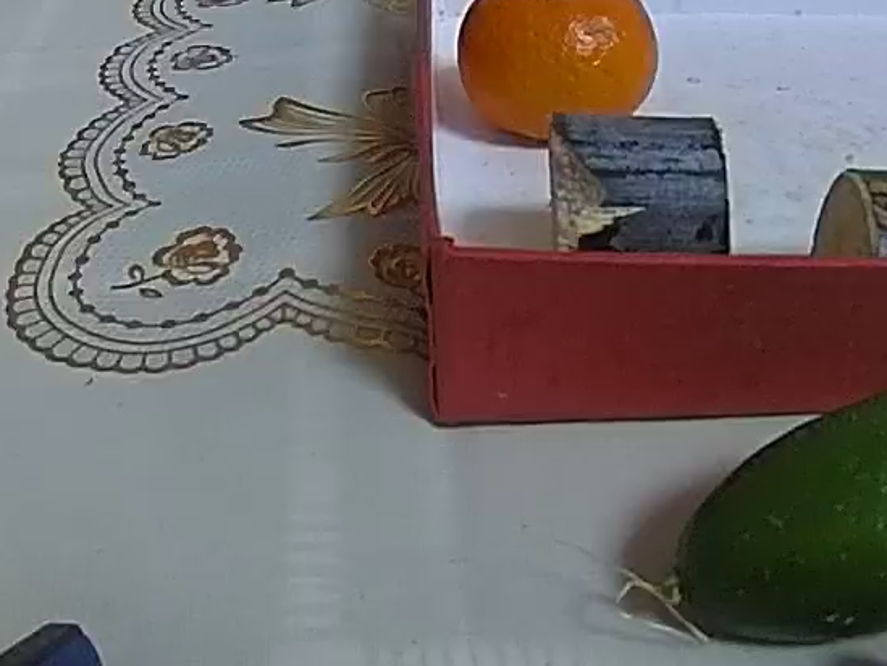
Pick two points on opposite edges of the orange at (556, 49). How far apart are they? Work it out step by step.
True size ≈ 4.4 cm
Edges: (460, 79), (649, 21)
Size in pixels = √((649 - 460)² + (79 - 21)²) = 198 px
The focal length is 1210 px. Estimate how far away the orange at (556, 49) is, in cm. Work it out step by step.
Distance from the camera = focal length × true size / size in pixels = 1210 × 4.4 / 198 = 26.9 cm
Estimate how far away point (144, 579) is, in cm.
16.7
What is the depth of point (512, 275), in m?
0.177
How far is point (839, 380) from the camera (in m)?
0.189
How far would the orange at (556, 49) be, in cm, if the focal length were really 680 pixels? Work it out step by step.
Distance from the camera = focal length × true size / size in pixels = 680 × 4.4 / 198 = 15.1 cm
